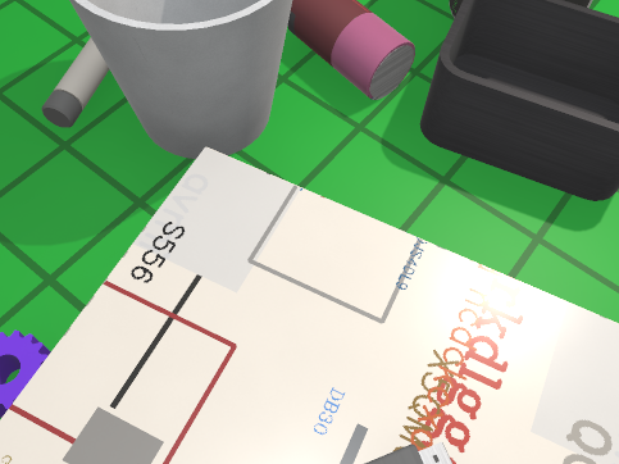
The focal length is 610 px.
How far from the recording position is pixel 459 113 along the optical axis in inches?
10.76

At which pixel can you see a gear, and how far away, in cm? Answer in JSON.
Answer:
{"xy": [0, 368], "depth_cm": 22.7}

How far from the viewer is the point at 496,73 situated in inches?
12.55

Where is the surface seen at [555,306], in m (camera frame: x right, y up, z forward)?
(0.091, -0.028, 0.225)

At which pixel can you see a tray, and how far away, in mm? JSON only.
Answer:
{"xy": [555, 69], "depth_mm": 312}

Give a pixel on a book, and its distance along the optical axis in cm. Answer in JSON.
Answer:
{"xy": [350, 369], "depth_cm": 21.0}

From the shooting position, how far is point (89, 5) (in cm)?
21.0

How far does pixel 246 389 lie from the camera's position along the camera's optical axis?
20.6 centimetres

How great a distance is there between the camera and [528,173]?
28.6 cm

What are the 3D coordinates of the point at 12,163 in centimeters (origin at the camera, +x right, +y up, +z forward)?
(-13.6, 3.1, 28.3)

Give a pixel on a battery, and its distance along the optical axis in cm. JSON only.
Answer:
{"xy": [350, 37], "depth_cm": 29.1}

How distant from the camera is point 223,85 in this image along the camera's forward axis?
239 millimetres

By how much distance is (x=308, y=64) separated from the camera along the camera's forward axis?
1.055 feet

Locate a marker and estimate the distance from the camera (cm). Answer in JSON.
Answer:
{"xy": [76, 87], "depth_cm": 28.9}

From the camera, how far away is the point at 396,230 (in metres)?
0.240
